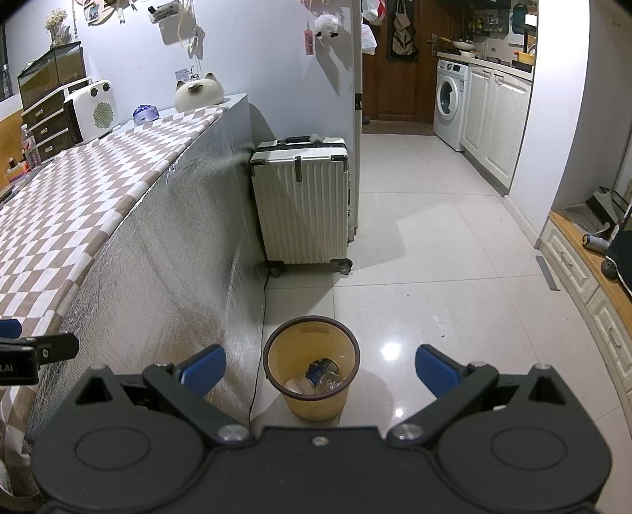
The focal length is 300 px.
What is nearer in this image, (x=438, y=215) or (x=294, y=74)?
(x=294, y=74)

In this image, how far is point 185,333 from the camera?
1.611 ft

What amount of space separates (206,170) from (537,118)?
1.68 meters

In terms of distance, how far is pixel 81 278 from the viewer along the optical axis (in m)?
0.24

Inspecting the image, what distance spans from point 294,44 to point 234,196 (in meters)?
0.63

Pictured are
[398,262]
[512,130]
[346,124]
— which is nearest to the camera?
[346,124]

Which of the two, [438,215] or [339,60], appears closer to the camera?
[339,60]

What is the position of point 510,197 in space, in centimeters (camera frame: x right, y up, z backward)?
(125.8, 40.6, -161.6)

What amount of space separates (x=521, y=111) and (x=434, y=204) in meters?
0.86

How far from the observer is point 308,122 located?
3.603 ft

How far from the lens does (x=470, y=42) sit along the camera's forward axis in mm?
2112

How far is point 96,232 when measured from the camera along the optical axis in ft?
1.03

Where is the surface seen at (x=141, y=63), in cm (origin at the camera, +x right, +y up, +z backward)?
(-72.3, 81.0, -87.7)

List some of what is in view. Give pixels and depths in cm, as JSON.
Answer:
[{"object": "can", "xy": [321, 369], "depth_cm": 87.2}]

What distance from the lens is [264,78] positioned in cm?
97.9

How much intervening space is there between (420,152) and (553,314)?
5.908 ft

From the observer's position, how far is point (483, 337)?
99.2 cm

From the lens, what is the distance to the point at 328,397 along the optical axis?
640 millimetres
